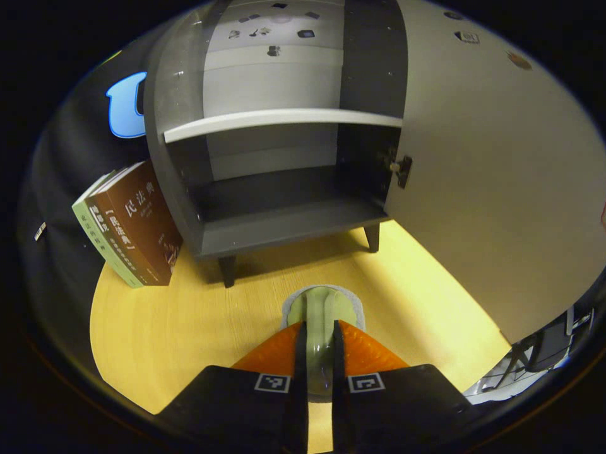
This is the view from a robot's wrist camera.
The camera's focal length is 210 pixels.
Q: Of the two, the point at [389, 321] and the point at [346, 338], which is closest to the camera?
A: The point at [346, 338].
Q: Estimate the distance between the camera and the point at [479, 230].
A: Roughly 7.0in.
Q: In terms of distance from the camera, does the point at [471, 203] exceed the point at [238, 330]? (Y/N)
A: N.
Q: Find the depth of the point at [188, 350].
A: Roughly 9.7in.
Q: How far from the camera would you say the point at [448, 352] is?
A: Roughly 8.7in.
